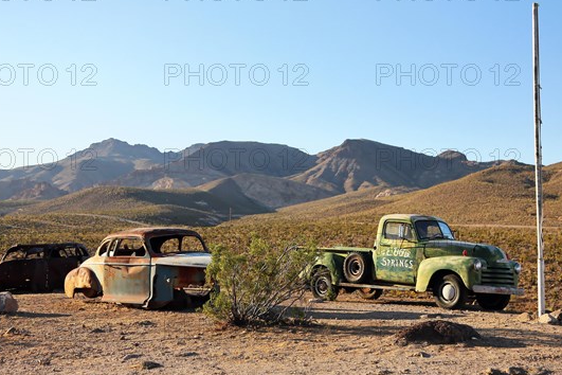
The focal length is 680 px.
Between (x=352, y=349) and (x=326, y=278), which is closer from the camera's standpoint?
(x=352, y=349)

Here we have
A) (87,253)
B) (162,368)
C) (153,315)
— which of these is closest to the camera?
(162,368)

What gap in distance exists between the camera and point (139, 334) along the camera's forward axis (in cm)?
1173

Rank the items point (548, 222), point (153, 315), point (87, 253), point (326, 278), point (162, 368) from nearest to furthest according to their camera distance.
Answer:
point (162, 368) → point (153, 315) → point (326, 278) → point (87, 253) → point (548, 222)

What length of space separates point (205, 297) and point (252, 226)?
43124 millimetres

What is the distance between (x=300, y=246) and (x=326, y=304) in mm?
3770

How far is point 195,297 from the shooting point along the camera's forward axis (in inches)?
603

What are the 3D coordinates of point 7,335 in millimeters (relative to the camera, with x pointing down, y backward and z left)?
(2518, -11580, 4655)

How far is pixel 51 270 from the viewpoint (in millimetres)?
19792

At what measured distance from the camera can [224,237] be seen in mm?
43777

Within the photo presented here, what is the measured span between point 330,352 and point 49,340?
4657mm

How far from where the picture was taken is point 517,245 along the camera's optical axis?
35487 millimetres

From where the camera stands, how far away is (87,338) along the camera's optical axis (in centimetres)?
1135

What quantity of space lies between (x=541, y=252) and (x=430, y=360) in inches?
227

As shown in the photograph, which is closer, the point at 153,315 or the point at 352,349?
the point at 352,349

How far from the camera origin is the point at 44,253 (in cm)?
1973

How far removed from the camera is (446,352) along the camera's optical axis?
10.0 meters

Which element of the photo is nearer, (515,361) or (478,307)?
(515,361)

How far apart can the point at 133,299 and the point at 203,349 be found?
4825 millimetres

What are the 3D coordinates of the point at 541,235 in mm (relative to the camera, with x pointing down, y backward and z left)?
(1010, -14458, -5456)

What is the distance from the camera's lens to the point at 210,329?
12037 mm

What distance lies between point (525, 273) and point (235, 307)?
608 inches

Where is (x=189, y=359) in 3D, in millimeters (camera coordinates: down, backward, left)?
(2424, -9622, 1283)
